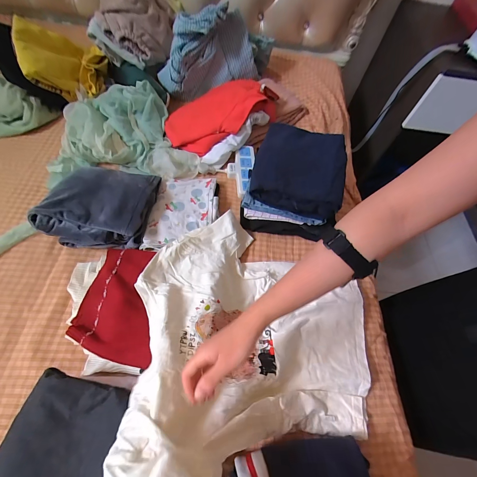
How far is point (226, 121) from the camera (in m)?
0.72
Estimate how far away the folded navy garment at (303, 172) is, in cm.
61.5
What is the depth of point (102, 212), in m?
0.54
